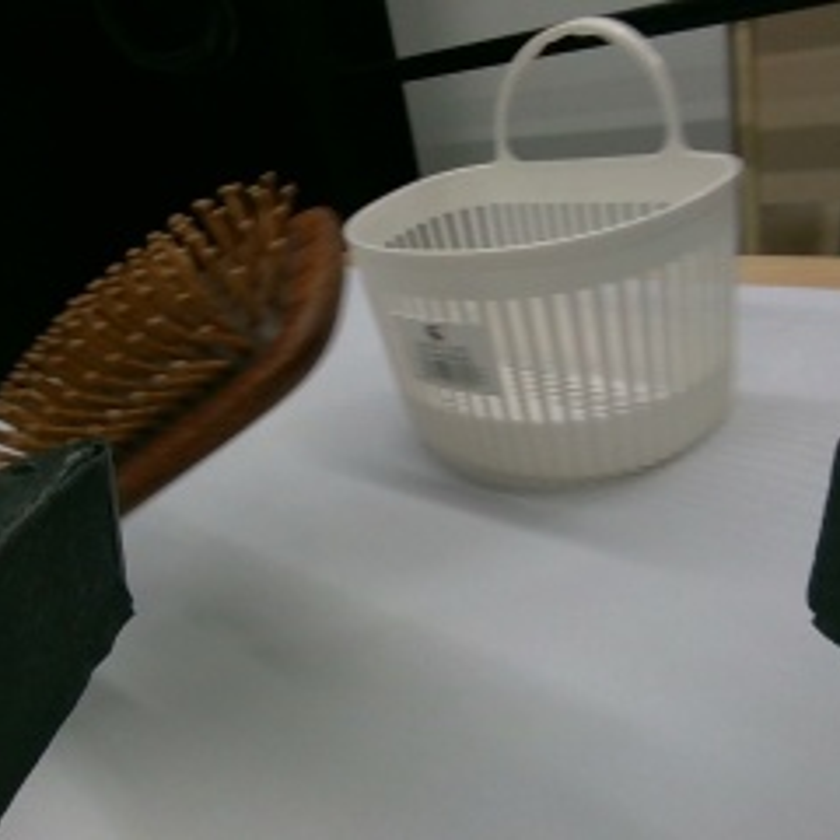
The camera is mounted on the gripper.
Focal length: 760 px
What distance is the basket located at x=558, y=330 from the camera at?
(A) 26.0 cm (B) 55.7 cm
A

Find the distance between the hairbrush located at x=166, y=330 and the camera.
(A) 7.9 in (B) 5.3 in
A

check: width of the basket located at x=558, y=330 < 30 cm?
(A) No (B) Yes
B

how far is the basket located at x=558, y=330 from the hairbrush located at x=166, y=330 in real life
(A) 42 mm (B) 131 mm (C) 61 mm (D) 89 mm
B

